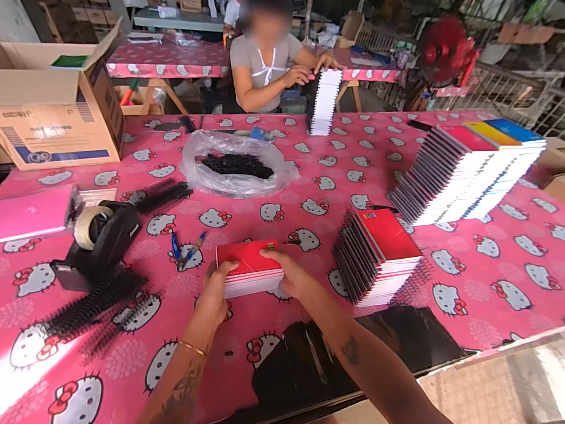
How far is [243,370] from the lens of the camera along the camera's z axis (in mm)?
463

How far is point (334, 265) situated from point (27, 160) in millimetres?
1035

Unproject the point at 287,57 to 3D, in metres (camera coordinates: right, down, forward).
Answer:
(0.029, -0.840, 1.332)

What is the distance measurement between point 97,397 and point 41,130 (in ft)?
2.633

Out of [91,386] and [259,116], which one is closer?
[91,386]

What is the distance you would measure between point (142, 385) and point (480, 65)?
267.8 cm

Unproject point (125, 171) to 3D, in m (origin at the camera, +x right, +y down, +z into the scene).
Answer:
(-0.556, -0.144, 0.866)

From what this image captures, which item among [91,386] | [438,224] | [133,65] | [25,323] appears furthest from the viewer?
[133,65]

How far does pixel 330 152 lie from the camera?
1.097m

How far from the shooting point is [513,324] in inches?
23.42

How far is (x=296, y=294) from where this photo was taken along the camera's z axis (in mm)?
485

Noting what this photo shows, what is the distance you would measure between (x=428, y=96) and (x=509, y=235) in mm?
1775

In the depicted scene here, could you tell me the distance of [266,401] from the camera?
0.439 meters

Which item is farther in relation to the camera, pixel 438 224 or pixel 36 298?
pixel 438 224

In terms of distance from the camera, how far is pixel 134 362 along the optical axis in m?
0.459

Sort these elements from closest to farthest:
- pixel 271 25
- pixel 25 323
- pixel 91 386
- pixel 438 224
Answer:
1. pixel 91 386
2. pixel 25 323
3. pixel 438 224
4. pixel 271 25

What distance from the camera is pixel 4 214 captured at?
66.6 cm

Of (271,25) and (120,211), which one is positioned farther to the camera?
(271,25)

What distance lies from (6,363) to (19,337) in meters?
0.043

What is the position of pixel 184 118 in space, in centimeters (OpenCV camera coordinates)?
(-47.6, -45.5, 118.4)

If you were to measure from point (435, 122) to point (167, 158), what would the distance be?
5.005 ft

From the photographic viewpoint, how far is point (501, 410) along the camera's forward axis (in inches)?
51.34

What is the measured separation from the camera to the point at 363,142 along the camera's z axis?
1.202 m
